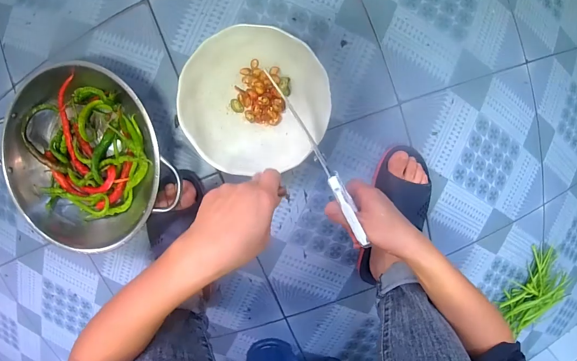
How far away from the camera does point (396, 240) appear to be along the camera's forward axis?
13.86 inches

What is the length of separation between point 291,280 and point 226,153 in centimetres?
26.5

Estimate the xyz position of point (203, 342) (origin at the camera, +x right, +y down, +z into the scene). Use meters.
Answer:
(-0.099, 0.192, 0.352)

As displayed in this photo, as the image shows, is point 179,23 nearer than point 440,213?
Yes

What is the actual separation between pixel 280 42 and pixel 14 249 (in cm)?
67.8

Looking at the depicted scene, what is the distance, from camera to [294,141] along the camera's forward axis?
45.9cm

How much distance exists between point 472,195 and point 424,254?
0.297 m

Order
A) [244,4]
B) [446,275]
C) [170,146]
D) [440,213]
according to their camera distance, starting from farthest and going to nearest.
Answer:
[440,213] → [170,146] → [244,4] → [446,275]

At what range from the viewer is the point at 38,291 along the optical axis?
1.823 ft

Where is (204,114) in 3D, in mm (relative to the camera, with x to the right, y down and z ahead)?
(-115, -92, 447)

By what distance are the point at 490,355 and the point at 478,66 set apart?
0.461m

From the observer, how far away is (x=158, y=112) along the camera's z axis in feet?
1.589

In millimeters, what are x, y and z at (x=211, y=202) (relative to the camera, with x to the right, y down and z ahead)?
(-76, 22, 320)

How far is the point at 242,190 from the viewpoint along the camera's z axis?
325 millimetres

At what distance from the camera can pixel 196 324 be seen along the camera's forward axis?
38.2 centimetres

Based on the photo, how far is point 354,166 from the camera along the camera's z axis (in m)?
0.526

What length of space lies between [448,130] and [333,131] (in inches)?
8.09

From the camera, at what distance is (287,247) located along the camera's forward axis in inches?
21.96

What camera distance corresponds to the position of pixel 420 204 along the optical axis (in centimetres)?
50.7

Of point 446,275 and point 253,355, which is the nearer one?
point 446,275

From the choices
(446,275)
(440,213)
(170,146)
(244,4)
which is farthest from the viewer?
(440,213)

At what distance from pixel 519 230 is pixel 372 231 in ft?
1.564

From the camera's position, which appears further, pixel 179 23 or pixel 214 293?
pixel 214 293
